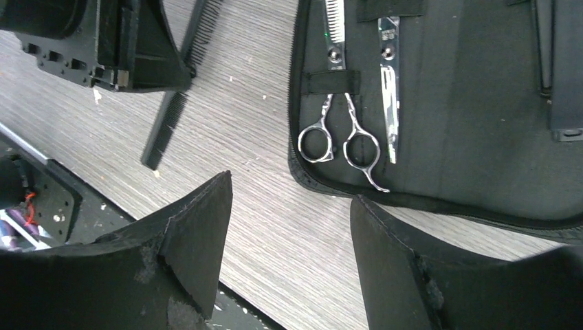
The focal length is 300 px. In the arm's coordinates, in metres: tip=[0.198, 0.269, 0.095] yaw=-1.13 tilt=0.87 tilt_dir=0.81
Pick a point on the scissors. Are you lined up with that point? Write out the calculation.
Scissors: pixel (335, 34)
Spot straight below the gripper: (329, 181)
Error right in the image ~ 0.003 m
Error up in the image ~ 0.104 m
Image right, in the arm's axes = (cos(yaw), sin(yaw)) = (cos(-1.13), sin(-1.13)) = (0.427, -0.904)
Image up, in the arm's axes = (-sin(yaw), cos(yaw)) = (0.904, 0.427)
Move = error right * image right + error up * image up = 0.003 * (0.427, -0.904) + 0.104 * (0.904, 0.427) = (0.095, 0.042) m
Goal = tip + move = (0.198, 0.269) + (0.095, 0.042) = (0.293, 0.311) m
Length of the move = sqrt(0.095**2 + 0.042**2) = 0.104 m
Lined up (within 0.02 m)? 0.104 >= 0.02, so no
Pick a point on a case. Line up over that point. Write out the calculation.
Case: pixel (482, 170)
Spot straight below the gripper: (329, 181)
Error right in the image ~ 0.098 m
Error up in the image ~ 0.013 m
Image right, in the arm's axes = (cos(yaw), sin(yaw)) = (cos(-1.13), sin(-1.13)) = (0.427, -0.904)
Image up, in the arm's axes = (-sin(yaw), cos(yaw)) = (0.904, 0.427)
Move = error right * image right + error up * image up = 0.098 * (0.427, -0.904) + 0.013 * (0.904, 0.427) = (0.054, -0.083) m
Goal = tip + move = (0.198, 0.269) + (0.054, -0.083) = (0.252, 0.186) m
Length of the move = sqrt(0.054**2 + (-0.083)**2) = 0.099 m
Lined up to begin with (within 0.02 m)? 0.099 >= 0.02, so no
